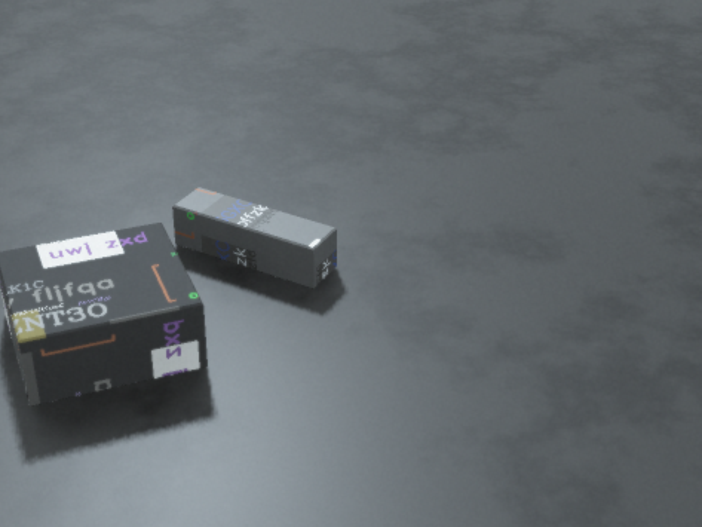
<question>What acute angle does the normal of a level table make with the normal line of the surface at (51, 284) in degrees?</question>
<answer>0</answer>
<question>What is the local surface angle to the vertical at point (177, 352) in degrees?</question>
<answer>0</answer>
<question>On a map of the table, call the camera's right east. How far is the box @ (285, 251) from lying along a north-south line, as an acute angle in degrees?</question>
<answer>62</answer>
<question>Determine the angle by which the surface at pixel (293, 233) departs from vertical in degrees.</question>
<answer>88</answer>
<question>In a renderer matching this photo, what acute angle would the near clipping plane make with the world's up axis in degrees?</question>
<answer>33</answer>
